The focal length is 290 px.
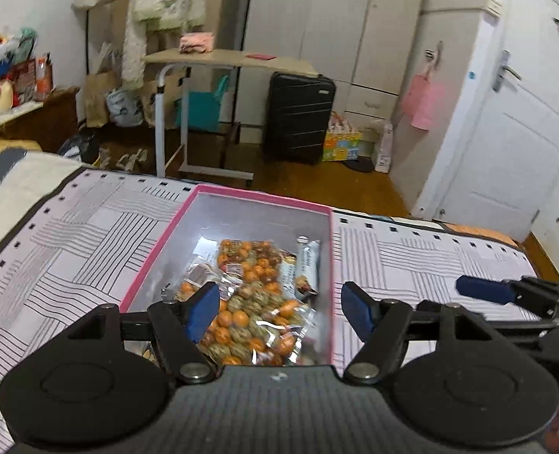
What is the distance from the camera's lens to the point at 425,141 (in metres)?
1.33

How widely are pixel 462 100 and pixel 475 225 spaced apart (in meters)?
0.77

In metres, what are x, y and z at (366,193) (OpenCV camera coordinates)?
(0.489, -0.189, 1.565)

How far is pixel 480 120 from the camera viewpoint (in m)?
1.07

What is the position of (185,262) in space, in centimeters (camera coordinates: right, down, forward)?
(-14.1, 5.4, 41.8)

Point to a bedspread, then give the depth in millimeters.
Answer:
(62, 244), 391 millimeters

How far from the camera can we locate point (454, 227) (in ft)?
2.09

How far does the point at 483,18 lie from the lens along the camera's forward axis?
75.7 cm

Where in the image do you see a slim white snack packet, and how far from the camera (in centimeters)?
[307, 267], 40.3 centimeters

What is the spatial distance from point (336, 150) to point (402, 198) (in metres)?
0.51

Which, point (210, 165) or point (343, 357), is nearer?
point (343, 357)

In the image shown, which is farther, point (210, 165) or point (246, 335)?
point (210, 165)

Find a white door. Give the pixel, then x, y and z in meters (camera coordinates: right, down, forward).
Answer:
[516, 144], at (1.258, -0.424, 1.087)

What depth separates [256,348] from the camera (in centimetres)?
24.1

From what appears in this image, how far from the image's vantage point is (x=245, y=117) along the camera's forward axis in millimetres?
1651

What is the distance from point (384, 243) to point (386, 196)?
1.14 m

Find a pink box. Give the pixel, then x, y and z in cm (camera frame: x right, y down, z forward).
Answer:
[162, 260], at (-14.2, 4.1, 32.8)

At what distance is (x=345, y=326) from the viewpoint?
1.237 feet

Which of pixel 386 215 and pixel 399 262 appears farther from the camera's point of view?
pixel 386 215

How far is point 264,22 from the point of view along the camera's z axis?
1.28m

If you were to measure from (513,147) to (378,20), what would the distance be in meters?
1.05
